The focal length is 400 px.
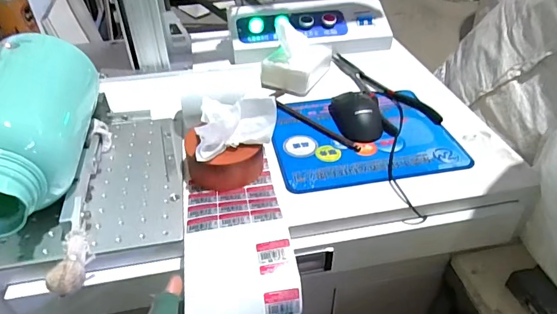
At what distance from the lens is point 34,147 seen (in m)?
0.418

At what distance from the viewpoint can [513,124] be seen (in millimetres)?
821

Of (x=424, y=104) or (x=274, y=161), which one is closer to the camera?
(x=274, y=161)

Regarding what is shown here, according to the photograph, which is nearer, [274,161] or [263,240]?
[263,240]

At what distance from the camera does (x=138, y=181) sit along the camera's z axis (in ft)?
1.677

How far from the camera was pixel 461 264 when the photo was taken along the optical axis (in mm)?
553

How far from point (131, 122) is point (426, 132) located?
0.443 m

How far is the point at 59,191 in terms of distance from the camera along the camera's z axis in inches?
17.26

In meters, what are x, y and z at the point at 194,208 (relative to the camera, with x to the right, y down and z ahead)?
(-0.099, 0.061, 0.475)

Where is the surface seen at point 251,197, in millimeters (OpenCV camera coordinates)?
(-33, 50, 490)

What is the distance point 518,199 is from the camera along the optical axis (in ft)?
1.707

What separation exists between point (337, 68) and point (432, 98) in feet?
0.582

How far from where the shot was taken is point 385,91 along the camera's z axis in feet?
2.221

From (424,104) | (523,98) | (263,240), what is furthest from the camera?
(523,98)

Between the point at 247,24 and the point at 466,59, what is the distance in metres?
0.526

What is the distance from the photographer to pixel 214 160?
19.03 inches

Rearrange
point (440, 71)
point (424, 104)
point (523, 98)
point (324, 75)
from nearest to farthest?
point (424, 104) → point (324, 75) → point (523, 98) → point (440, 71)

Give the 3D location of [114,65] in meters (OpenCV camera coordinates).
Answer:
(-0.316, -0.176, 0.774)

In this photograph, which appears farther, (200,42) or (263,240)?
(200,42)

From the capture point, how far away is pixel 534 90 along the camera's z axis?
0.790 m

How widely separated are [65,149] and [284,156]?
267 mm

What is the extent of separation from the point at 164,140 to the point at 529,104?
0.701 meters

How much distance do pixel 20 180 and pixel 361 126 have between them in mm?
426
